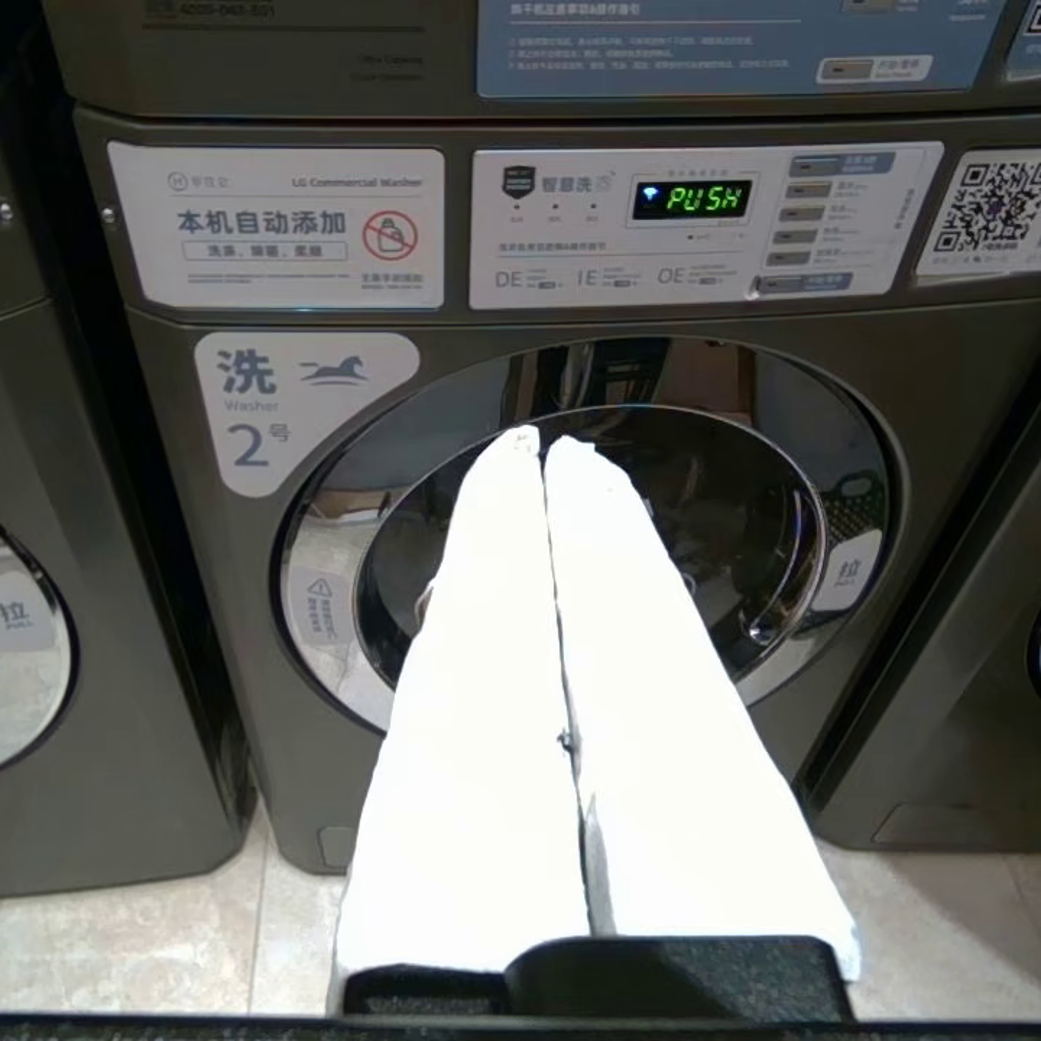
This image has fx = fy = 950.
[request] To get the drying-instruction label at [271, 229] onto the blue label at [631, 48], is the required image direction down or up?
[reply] up
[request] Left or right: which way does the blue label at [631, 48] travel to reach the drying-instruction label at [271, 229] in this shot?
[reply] left
